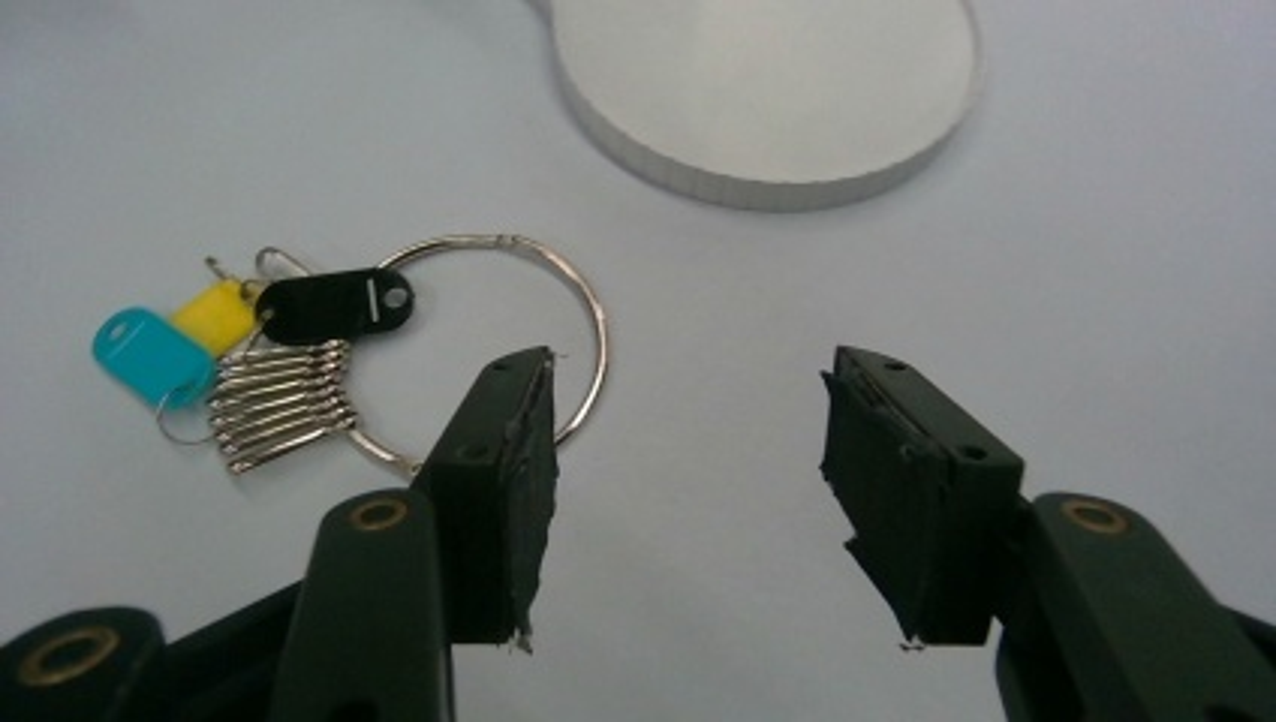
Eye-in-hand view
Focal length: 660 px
Should a person facing the camera turn right to look at the black tag seen at <317, 308>?
Answer: yes
If the yellow tag seen at <215, 320> were pushed sideways toward the image's middle, would it go left or right?
Answer: right
In a 1x2 grid whose cells are indexed by increasing x, which cell contains the yellow tag seen at <215, 320>, column 1 or column 0?
Answer: column 0
